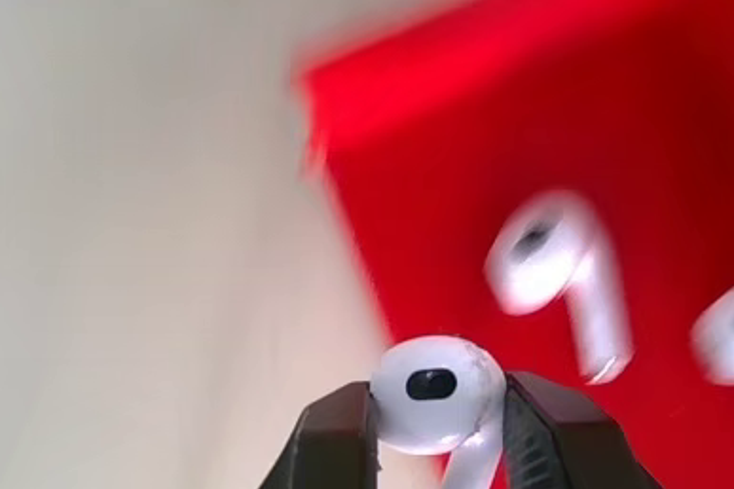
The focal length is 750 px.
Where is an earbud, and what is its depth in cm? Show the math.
Location: (552, 251)
Opposite edges: (507, 224), (627, 325)
Apparent size = sqrt((627 - 507)**2 + (325 - 224)**2) = 157 px
Actual size ~ 3.4 cm
Depth = focal length * actual size / apparent size = 750 * 3.4 / 157 = 16.2 cm
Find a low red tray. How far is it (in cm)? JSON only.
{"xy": [642, 76], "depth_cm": 16.1}
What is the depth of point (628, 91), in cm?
16.1
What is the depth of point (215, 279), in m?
0.173
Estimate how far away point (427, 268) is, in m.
0.164
